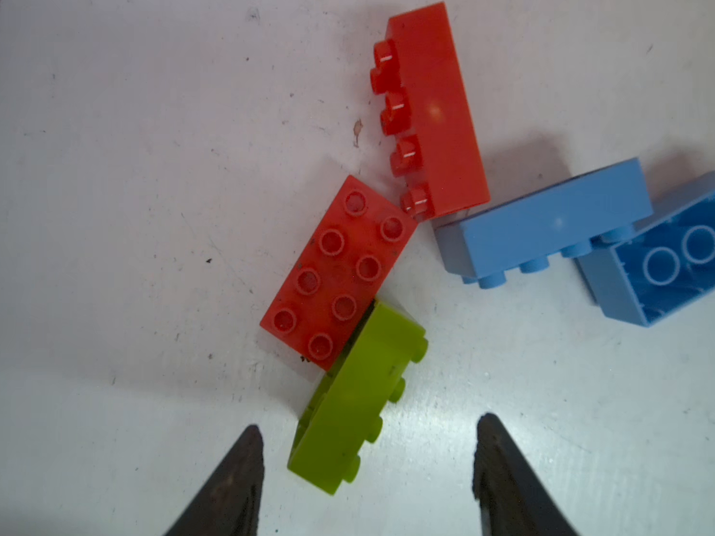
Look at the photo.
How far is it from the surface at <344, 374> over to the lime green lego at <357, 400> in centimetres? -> Approximately 1.0 cm
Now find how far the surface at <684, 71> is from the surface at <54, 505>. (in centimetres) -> Approximately 32.8 cm
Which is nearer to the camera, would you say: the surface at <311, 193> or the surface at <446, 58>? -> The surface at <446, 58>
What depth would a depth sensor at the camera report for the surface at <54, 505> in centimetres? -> Approximately 13.9 cm
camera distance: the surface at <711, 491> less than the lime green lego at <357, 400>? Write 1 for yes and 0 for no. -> 0
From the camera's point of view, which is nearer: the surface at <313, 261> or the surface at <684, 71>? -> The surface at <313, 261>
